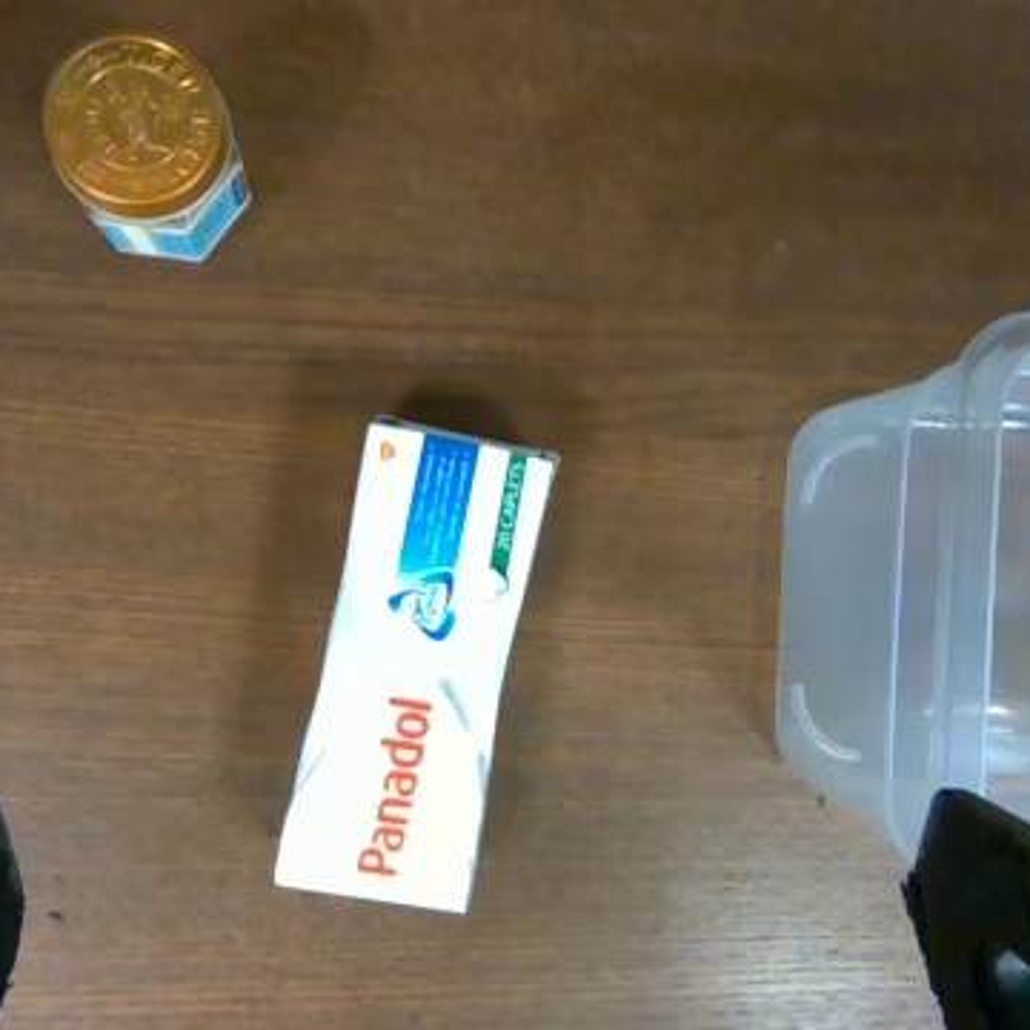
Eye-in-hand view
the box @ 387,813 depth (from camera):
9 in
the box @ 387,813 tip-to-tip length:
5 in
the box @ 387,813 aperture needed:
2 in
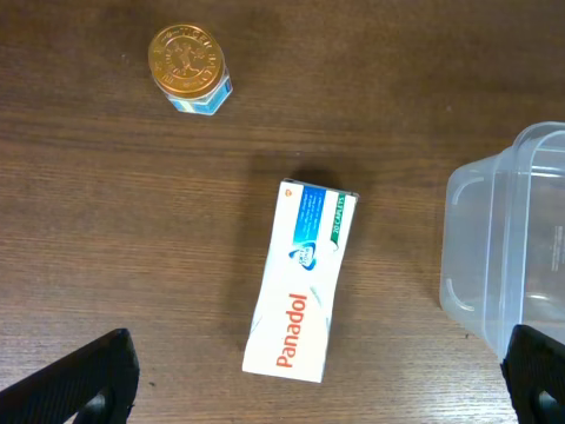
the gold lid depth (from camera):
8 in
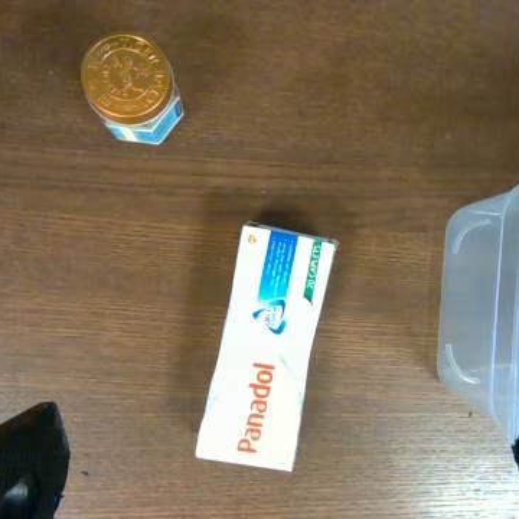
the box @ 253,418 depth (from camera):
9 in
